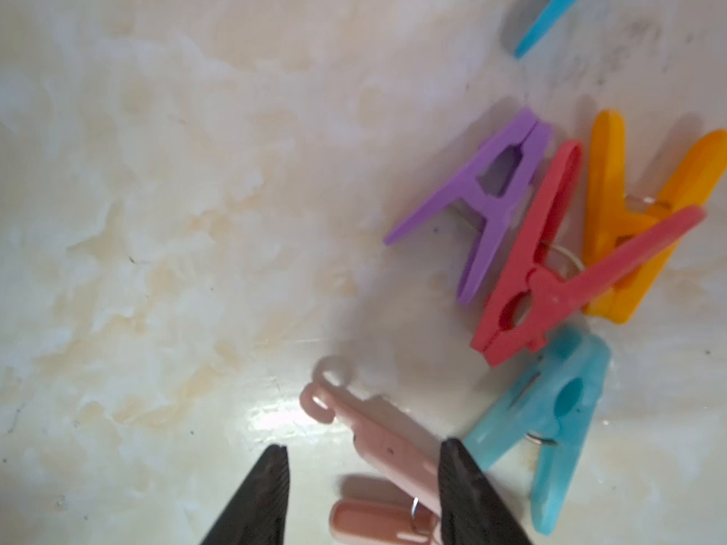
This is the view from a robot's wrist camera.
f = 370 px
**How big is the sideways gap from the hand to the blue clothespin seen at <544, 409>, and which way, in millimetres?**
Right by 49mm.

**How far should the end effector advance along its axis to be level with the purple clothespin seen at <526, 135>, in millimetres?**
37mm.

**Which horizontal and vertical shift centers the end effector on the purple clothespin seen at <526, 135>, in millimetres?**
Right by 41mm, then up by 71mm.

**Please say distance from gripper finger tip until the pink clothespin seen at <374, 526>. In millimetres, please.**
40mm.

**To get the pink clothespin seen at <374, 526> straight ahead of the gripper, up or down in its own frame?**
Down.

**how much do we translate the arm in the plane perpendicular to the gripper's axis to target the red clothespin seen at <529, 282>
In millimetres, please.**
Right by 42mm, then up by 39mm.

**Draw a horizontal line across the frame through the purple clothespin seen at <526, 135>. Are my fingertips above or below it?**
Below.

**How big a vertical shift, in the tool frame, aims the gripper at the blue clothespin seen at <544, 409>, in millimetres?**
Up by 7mm.

